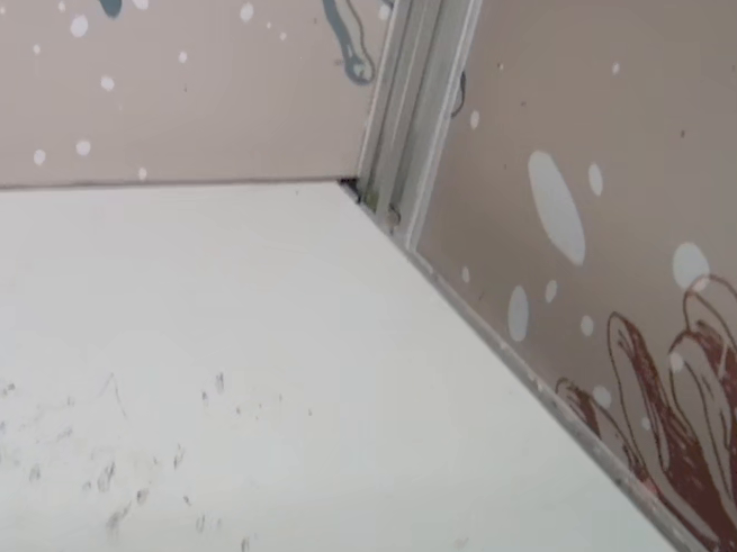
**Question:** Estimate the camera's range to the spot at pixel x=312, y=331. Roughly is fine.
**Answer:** 37 cm

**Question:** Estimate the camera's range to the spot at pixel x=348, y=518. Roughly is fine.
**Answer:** 27 cm

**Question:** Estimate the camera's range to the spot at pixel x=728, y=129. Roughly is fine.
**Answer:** 36 cm

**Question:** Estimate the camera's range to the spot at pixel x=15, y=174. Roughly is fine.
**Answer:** 47 cm

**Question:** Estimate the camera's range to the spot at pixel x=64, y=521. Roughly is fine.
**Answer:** 23 cm

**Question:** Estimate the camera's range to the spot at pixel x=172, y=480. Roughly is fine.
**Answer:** 26 cm

